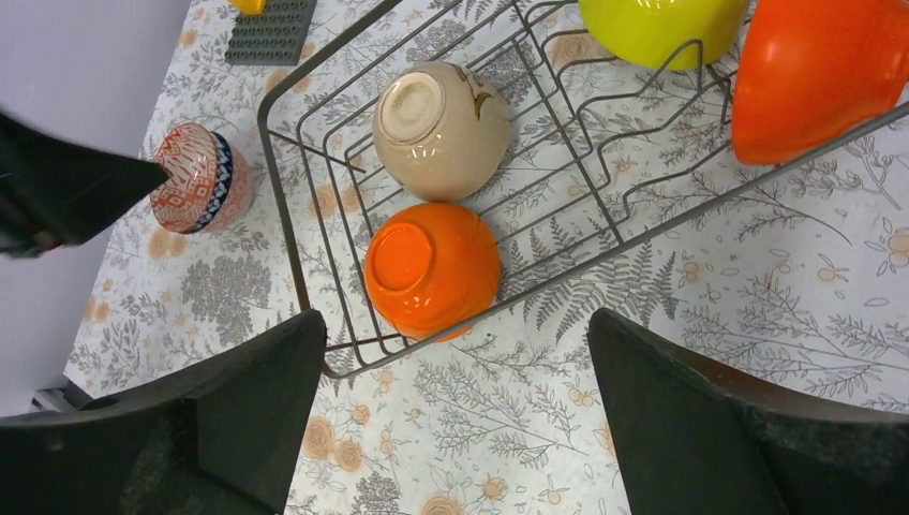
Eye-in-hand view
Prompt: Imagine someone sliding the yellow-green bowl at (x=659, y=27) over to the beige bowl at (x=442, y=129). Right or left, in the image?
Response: left

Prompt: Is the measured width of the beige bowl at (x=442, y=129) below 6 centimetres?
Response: no

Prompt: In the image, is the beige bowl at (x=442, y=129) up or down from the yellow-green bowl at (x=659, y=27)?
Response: down

